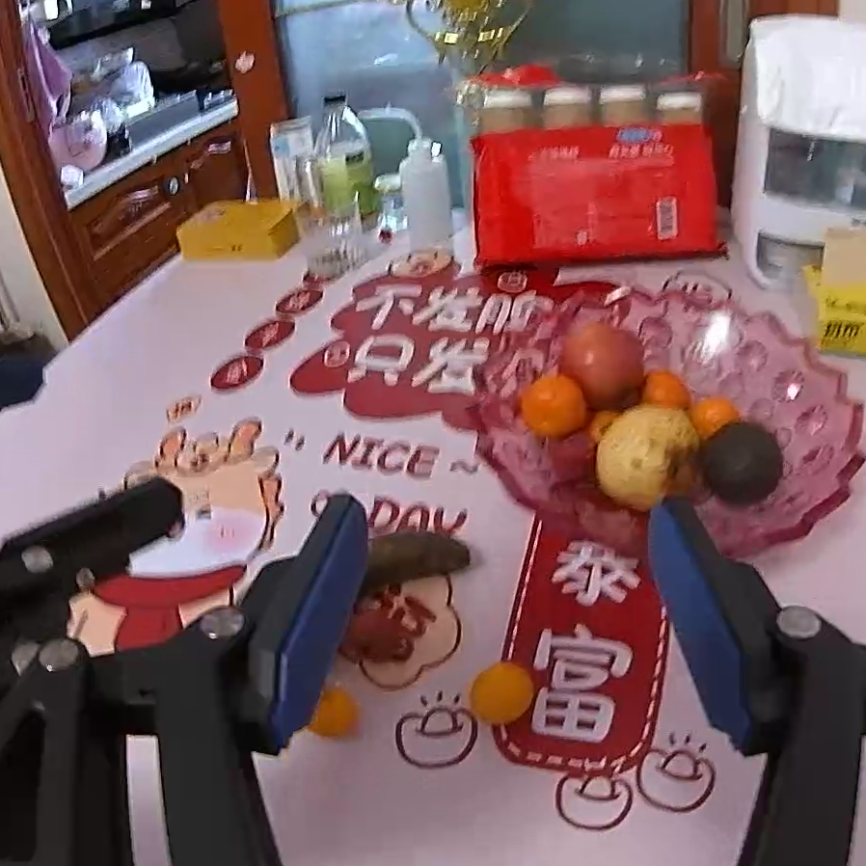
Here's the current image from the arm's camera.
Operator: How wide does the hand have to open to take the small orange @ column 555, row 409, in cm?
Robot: Around 4.5cm.
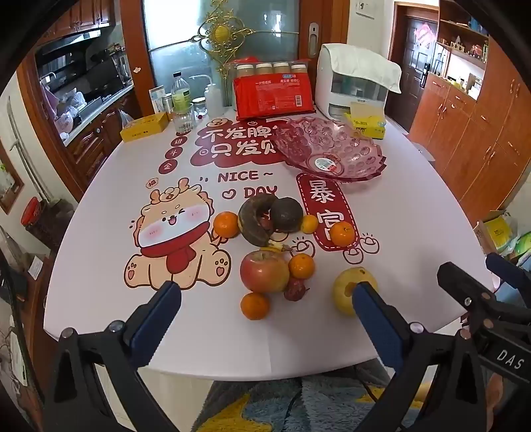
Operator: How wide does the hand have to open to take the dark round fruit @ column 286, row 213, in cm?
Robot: Around 5.5cm.
